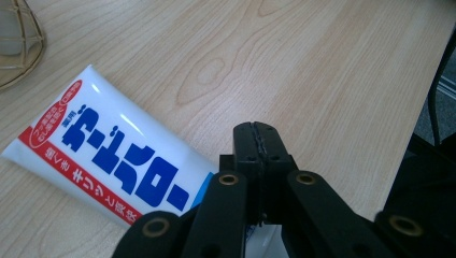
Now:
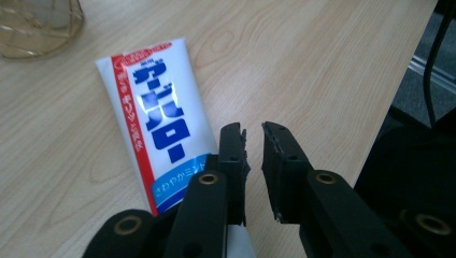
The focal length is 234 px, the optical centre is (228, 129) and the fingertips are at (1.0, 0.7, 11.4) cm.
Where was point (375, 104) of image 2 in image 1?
[389, 149]
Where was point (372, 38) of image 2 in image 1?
[384, 65]
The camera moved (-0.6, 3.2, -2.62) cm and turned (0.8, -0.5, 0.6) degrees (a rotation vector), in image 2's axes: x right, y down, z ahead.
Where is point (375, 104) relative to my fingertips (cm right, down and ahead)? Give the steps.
In image 1: (389, 149)
Lens distortion: small
Corrected for the turn = (389, 149) rotated by (-0.8, 0.5, -0.6) degrees = (392, 151)
Parallax in y = 151 − 104 = 47 px
Pixels from centre = 151 − 129 = 22 px
Depth = (focal length × move down − pixels from centre × move ahead) ÷ parallax = (234 × 3.2 − 22 × (-2.62)) ÷ 47 = (748.8 − (-57.64)) ÷ 47 = 806.44 ÷ 47 = 17.2 cm
Right of the camera = (x − centre x) × depth ÷ focal length = (375 − 228) × 17.2 ÷ 234 = 10.8 cm
Down from the camera = (y − centre y) × depth ÷ focal length = (104 − 129) × 17.2 ÷ 234 = -1.8 cm
From the fingertips = (right, down, depth) − fingertips = (10.8, -1.8, 17.2) − (1.0, 0.7, 11.4) = (9.8, -2.5, 5.8) cm
Would closing now pinch that exact spot? no
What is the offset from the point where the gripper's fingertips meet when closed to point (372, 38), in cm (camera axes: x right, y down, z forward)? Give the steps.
In image 1: (384, 65)
Lens distortion: small
Corrected for the turn = (384, 65) rotated by (-0.8, 0.5, -0.6) degrees = (386, 66)
Parallax in y = 66 − 38 = 28 px
Pixels from centre = 66 − 129 = -63 px
Depth = (focal length × move down − pixels from centre × move ahead) ÷ parallax = (234 × 3.2 − (-63) × (-2.62)) ÷ 28 = (748.8 − 165.06) ÷ 28 = 583.74 ÷ 28 = 20.8 cm
Right of the camera ≈ 12.9 cm
Down from the camera ≈ -8.2 cm
From the fingertips = (right, down, depth) − fingertips = (12.9, -8.2, 20.8) − (1.0, 0.7, 11.4) = (11.9, -8.9, 9.4) cm
Would closing now pinch that exact spot? no
